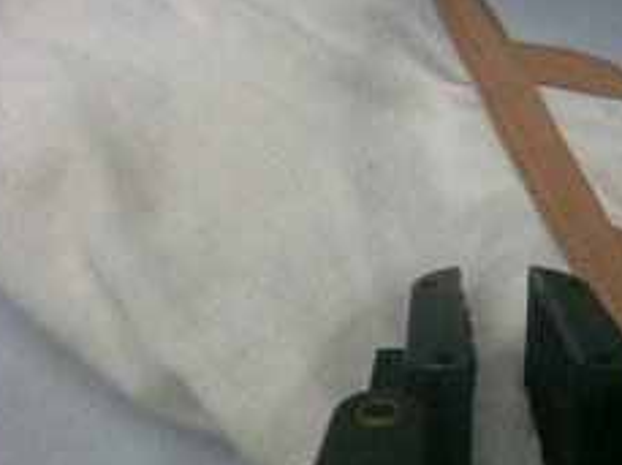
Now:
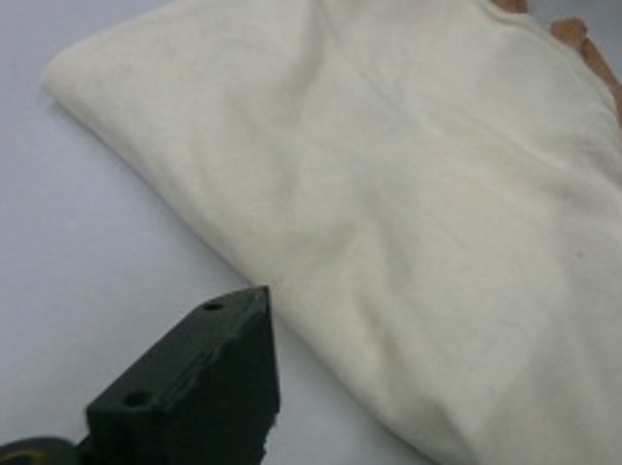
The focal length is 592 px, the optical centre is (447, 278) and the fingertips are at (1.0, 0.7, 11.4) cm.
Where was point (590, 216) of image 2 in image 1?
[389, 110]
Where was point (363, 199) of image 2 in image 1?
[84, 115]
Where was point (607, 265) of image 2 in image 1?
[405, 173]
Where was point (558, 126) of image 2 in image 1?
out of view
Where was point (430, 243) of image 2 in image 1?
[183, 165]
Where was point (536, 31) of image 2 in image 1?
out of view
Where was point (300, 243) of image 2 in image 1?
out of view
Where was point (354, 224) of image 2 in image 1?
[68, 150]
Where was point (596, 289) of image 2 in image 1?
[390, 207]
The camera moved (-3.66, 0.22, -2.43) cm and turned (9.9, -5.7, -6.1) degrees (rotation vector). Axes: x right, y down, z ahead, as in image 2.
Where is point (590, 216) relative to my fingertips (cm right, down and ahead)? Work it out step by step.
In image 1: (389, 110)
Lens distortion: small
With the camera's turn undone = (389, 110) rotated by (-9.9, 5.7, 6.1) degrees = (461, 215)
Parallax in x = 461 - 590 = -129 px
Pixels from centre = 461 - 447 = 14 px
Depth = (focal length * move right - pixels from centre * move ahead) / parallax = (592 * (-3.66) - 14 * (-2.43)) / (-129) = (-2166.72 - (-34.02)) / (-129) = -2132.7 / (-129) = 16.5 cm
Right of the camera = (x - centre x) * depth / focal length = (590 - 447) * 16.5 / 592 = 4.0 cm
Down from the camera = (y - centre y) * depth / focal length = (216 - 278) * 16.5 / 592 = -1.7 cm
Offset = (right, down, depth) - fingertips = (4.0, -1.7, 16.5) - (1.0, 0.7, 11.4) = (3.0, -2.4, 5.1) cm
Between the fingers? no
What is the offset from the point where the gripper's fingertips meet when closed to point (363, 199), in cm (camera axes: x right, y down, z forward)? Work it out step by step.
In image 1: (84, 115)
Lens distortion: small
With the camera's turn undone = (84, 115) rotated by (-9.9, 5.7, 6.1) degrees = (184, 195)
Parallax in x = 184 - 363 = -179 px
Pixels from centre = 184 - 447 = -263 px
Depth = (focal length * move right - pixels from centre * move ahead) / parallax = (592 * (-3.66) - (-263) * (-2.43)) / (-179) = (-2166.72 - 639.09) / (-179) = -2805.81 / (-179) = 15.7 cm
Right of the camera = (x - centre x) * depth / focal length = (363 - 447) * 15.7 / 592 = -2.2 cm
Down from the camera = (y - centre y) * depth / focal length = (199 - 278) * 15.7 / 592 = -2.1 cm
Offset = (right, down, depth) - fingertips = (-2.2, -2.1, 15.7) - (1.0, 0.7, 11.4) = (-3.2, -2.8, 4.3) cm
Between the fingers? no
